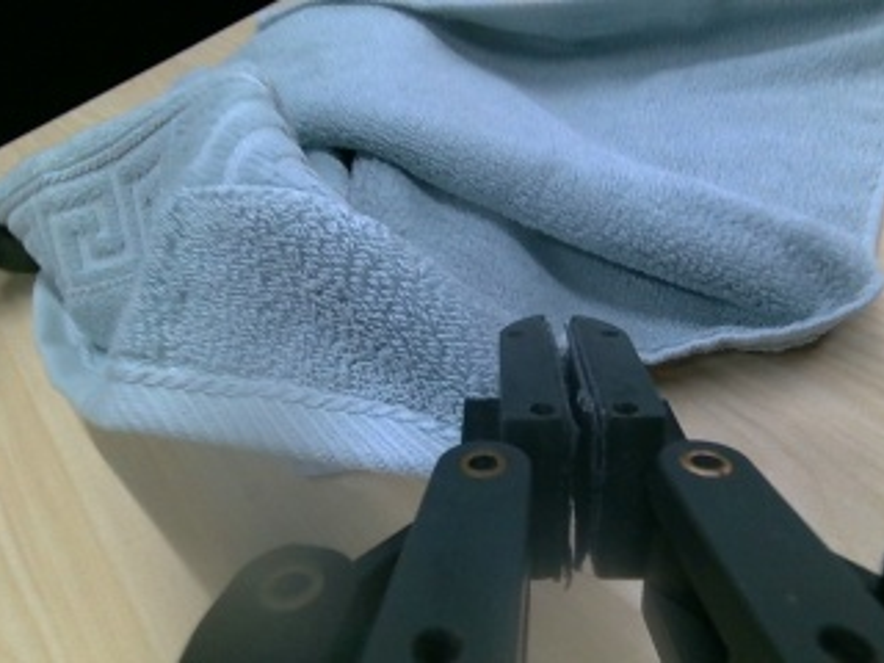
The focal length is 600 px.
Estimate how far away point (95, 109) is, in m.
0.433
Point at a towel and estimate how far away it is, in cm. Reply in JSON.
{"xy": [542, 180], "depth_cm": 20.0}
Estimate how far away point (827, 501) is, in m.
0.151
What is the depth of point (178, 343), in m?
0.145
